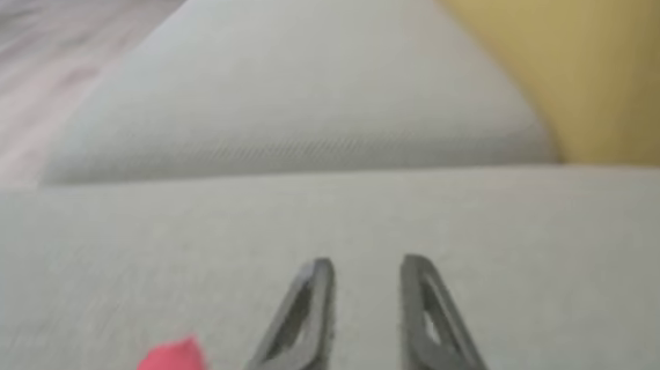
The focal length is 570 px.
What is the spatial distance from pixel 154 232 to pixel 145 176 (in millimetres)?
263

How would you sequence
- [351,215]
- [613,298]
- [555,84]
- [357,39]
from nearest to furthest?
[613,298], [351,215], [555,84], [357,39]

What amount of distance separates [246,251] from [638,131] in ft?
1.413

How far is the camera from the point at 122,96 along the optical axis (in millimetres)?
683

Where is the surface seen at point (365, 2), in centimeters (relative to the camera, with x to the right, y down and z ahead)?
(6.5, -32.3, 104.3)

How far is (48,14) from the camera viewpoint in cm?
299.7

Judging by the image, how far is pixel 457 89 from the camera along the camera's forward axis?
0.658 meters

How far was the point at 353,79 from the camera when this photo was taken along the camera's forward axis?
675mm

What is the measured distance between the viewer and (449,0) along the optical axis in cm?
130.3

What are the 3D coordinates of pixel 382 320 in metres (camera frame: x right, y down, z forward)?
(0.026, 0.066, 0.270)

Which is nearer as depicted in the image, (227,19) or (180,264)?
(180,264)

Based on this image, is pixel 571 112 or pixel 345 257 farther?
pixel 571 112

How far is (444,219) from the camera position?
0.356m

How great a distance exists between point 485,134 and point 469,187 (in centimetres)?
21.6

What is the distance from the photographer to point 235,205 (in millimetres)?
382

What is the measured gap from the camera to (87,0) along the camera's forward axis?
3.302 m

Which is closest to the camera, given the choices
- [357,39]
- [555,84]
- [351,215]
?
[351,215]

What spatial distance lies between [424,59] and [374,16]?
0.231 metres

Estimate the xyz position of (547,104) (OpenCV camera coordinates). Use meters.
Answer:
(0.264, -0.097, 0.690)

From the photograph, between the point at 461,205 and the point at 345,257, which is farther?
the point at 461,205

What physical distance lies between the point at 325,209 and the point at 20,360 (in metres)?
0.189

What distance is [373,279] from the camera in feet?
0.982

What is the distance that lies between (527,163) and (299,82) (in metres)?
0.271
